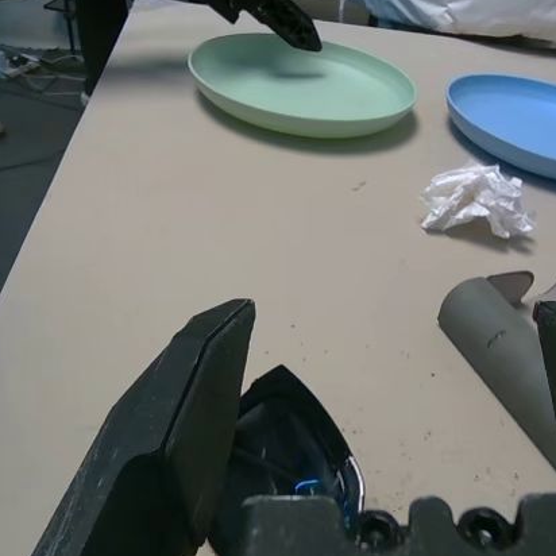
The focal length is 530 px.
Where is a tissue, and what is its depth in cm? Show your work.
Position in the image: (471, 192)
Endpoints: (423, 192), (520, 202)
Size in pixels = √((520 - 423)² + (202 - 192)²) = 98 px
Actual size ≈ 5.7 cm
Distance from the camera = focal length × actual size / size in pixels = 530 × 5.7 / 98 = 30.8 cm
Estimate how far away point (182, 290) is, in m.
0.245
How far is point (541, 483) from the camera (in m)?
0.201
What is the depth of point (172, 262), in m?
0.258
